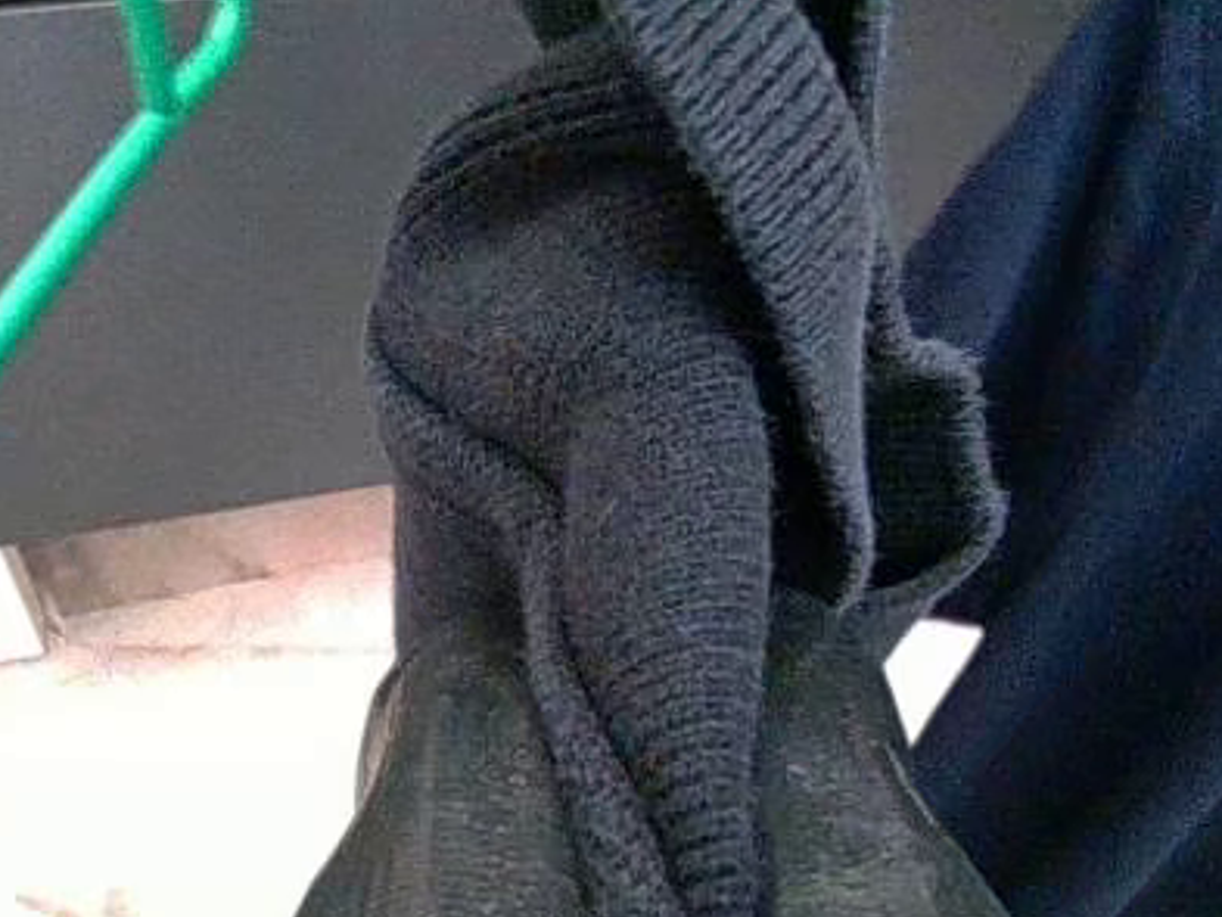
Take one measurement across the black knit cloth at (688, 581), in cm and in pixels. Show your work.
True size ≈ 4.6 cm
Edges: (399, 612), (981, 551)
Size in pixels = √((981 − 399)² + (612 − 551)²) = 585 px
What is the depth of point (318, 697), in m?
0.91
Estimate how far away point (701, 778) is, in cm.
6.3
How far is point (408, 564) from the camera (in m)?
0.10
